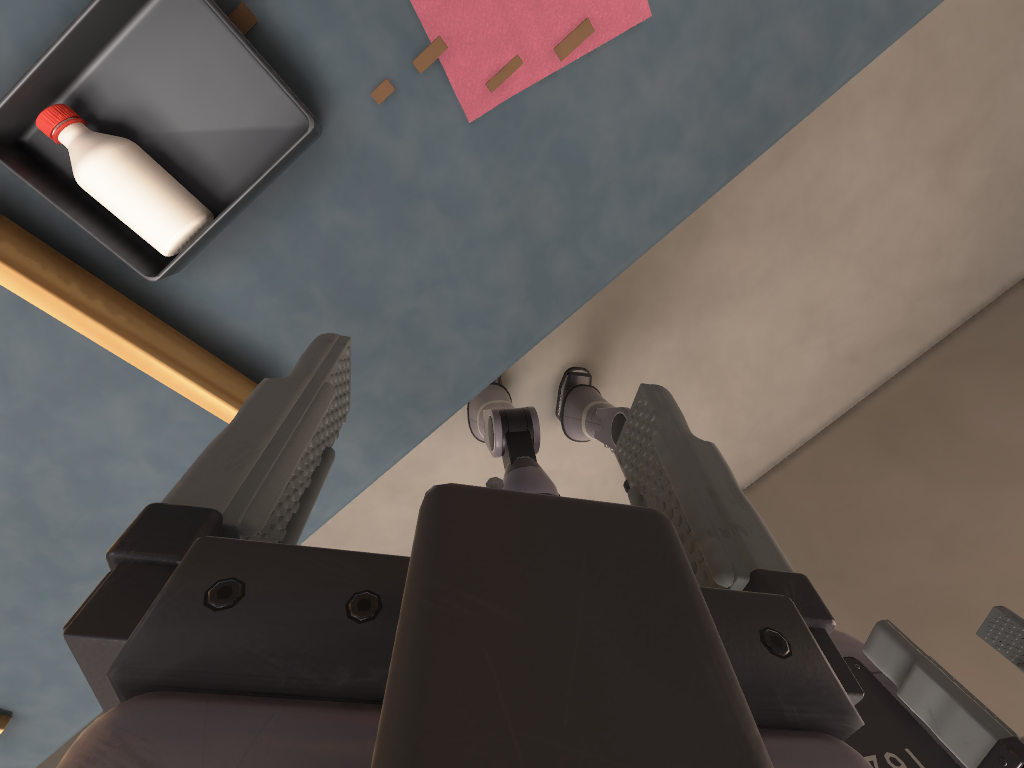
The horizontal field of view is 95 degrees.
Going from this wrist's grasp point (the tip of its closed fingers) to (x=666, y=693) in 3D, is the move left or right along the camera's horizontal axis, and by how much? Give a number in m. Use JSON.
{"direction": "right", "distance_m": 0.019}

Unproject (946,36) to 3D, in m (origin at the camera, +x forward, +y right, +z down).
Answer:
(1.331, 1.245, -0.995)

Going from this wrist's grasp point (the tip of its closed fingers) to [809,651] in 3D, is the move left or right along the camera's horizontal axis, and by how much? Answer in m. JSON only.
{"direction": "right", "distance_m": 0.051}

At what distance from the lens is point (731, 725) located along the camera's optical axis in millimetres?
38

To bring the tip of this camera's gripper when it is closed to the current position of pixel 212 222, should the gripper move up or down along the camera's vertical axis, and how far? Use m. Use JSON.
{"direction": "up", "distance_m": 0.154}

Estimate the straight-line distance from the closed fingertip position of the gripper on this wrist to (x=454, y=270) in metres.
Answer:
0.412

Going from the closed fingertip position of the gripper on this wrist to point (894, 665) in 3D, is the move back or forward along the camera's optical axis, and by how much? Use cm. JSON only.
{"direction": "forward", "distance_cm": 13.6}

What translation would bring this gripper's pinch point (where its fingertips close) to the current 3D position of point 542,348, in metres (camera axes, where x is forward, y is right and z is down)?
(1.296, 0.101, -0.115)

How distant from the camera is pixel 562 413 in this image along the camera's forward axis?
4.660 feet

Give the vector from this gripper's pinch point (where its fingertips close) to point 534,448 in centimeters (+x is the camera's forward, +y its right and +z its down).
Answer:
(85.5, 5.5, 13.7)

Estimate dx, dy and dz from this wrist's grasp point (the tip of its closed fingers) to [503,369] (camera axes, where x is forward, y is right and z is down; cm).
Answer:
(44.7, -0.5, -2.3)

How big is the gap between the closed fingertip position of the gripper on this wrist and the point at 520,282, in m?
0.425

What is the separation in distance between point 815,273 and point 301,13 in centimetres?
164.6

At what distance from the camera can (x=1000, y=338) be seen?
1.636m

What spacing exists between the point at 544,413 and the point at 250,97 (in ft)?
4.004

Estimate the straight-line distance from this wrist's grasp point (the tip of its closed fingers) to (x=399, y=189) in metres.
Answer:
0.416

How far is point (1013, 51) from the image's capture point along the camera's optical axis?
1389 millimetres

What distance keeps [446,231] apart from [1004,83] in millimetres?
1967

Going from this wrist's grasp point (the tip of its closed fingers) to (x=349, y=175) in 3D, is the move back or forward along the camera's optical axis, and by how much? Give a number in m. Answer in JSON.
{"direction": "forward", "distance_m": 0.325}

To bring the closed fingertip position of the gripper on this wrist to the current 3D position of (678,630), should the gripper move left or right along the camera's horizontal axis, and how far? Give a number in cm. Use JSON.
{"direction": "right", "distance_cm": 2.2}
